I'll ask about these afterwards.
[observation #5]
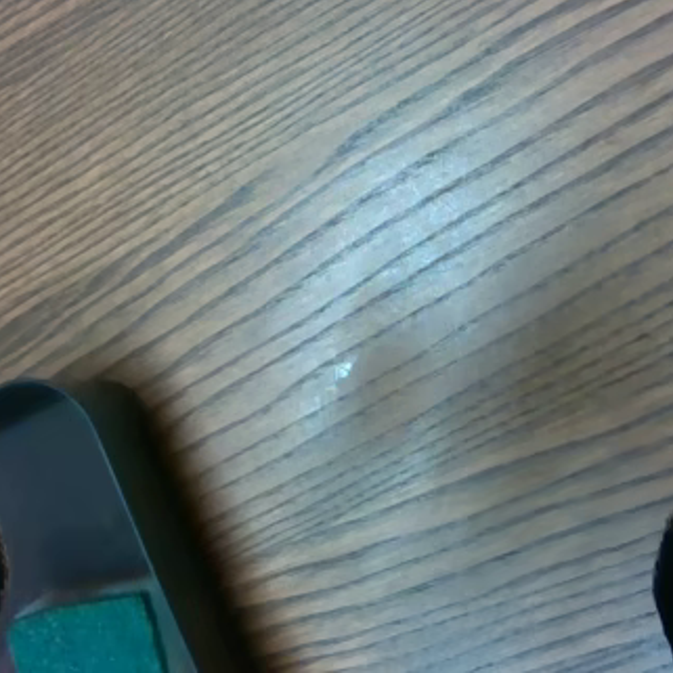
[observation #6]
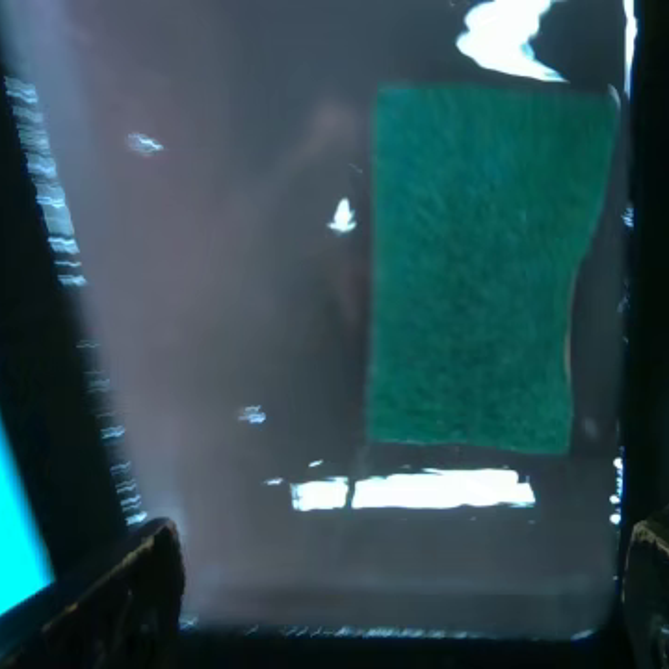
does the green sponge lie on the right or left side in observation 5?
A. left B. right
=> A
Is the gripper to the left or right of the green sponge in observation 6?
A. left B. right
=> A
